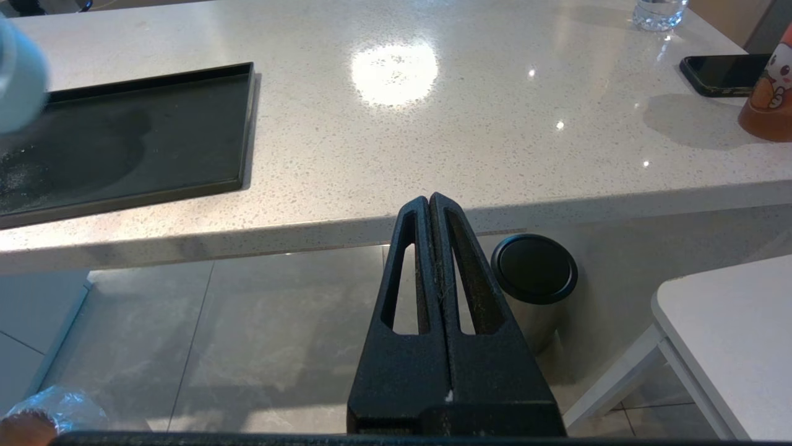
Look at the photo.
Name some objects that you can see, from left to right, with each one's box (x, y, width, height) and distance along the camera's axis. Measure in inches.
1. black rectangular tray: [0, 63, 256, 166]; 18.4 in
2. clear plastic bag: [6, 386, 103, 48]; 32.8 in
3. trash can: [491, 234, 87, 120]; 36.9 in
4. white stool: [564, 256, 228, 185]; 15.7 in
5. black smartphone: [680, 54, 92, 43]; 18.9 in

